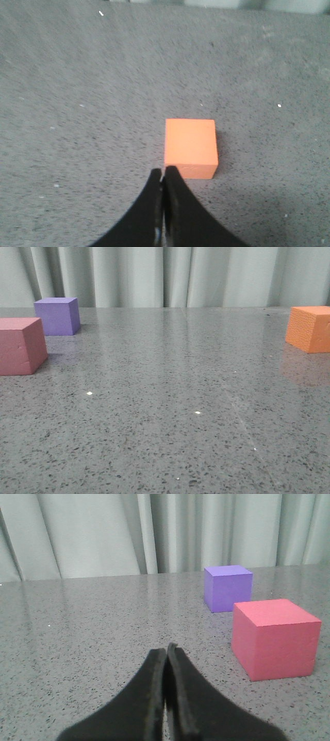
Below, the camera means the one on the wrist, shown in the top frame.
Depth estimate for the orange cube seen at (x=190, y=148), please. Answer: approximately 30cm
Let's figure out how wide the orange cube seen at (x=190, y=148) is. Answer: approximately 6cm
